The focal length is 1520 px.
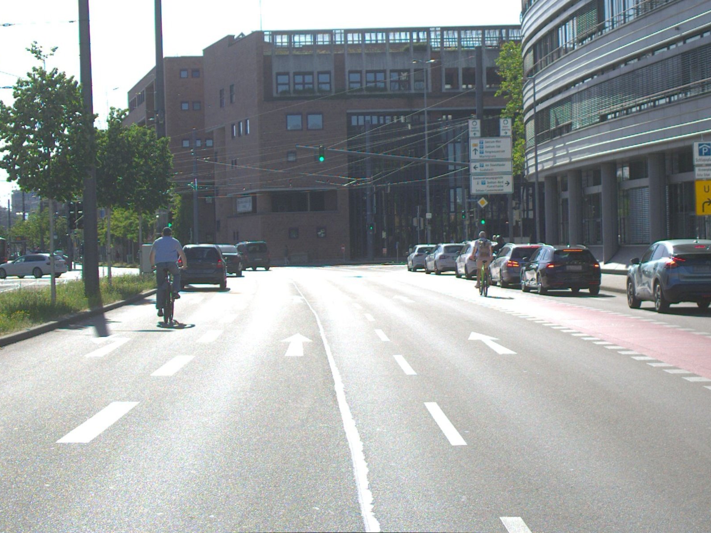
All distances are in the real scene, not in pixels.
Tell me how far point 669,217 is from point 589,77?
429 inches

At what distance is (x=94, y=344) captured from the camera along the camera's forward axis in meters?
22.3

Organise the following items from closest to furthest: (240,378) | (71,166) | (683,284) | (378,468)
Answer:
(378,468)
(240,378)
(683,284)
(71,166)

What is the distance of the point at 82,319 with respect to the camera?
28.7 metres

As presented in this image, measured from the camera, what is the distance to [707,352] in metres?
20.1

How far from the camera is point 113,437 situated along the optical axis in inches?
476

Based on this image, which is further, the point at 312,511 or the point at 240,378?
the point at 240,378

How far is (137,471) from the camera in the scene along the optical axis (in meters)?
10.3

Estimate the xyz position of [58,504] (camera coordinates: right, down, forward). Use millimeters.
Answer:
(-1771, 1410, 9080)

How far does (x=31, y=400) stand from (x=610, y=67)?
153 feet

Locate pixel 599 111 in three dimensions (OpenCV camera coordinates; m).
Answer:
(9.68, -6.13, 60.49)

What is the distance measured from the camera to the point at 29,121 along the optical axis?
3497 cm

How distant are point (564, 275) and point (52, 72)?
16.2 m

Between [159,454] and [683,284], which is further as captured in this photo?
[683,284]

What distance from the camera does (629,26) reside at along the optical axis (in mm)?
55878

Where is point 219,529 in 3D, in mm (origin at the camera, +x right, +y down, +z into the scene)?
(-747, 1441, 8395)

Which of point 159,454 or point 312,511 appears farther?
point 159,454

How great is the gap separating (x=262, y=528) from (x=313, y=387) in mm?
7760

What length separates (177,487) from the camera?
9731 mm

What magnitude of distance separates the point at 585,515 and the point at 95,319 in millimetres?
21207

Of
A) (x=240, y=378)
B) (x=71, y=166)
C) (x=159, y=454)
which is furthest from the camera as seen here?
(x=71, y=166)

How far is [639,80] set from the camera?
55.2 metres

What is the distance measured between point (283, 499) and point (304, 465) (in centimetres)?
141
